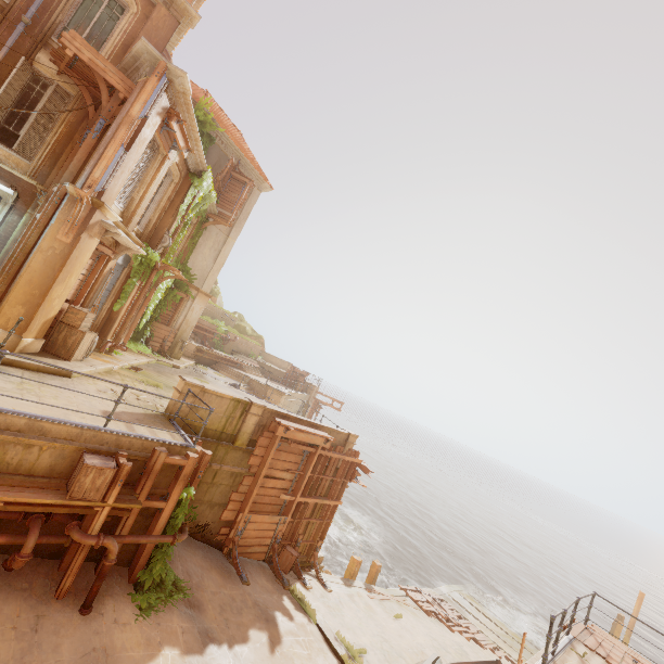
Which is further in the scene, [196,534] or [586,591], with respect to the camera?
[586,591]

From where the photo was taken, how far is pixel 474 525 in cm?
5158

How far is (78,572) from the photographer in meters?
7.09

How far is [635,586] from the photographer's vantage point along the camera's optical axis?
60667 mm

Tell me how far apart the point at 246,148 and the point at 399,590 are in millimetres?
27789

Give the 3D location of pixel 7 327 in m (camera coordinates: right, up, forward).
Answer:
(-8.27, 0.13, 8.89)

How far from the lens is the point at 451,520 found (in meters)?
48.6

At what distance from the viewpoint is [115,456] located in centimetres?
721

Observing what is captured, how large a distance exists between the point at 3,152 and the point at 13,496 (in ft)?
35.8

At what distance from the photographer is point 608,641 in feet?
31.8

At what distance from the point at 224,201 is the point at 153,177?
8.65 metres

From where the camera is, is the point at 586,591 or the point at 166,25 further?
the point at 586,591

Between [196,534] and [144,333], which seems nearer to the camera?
[196,534]

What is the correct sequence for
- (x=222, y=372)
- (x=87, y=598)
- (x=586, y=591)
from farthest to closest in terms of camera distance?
(x=586, y=591)
(x=222, y=372)
(x=87, y=598)

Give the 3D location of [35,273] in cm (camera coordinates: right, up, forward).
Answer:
(-770, 151, 905)

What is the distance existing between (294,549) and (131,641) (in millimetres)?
7089

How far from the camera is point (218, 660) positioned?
757 cm

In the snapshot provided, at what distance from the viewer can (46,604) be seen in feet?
20.7

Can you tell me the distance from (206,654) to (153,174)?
46.4ft

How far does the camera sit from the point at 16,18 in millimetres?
10279

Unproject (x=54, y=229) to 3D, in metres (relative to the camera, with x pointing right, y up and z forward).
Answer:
(-7.29, 2.70, 9.15)

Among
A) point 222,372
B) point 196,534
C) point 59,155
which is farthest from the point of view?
point 222,372

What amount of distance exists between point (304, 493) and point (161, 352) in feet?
41.8
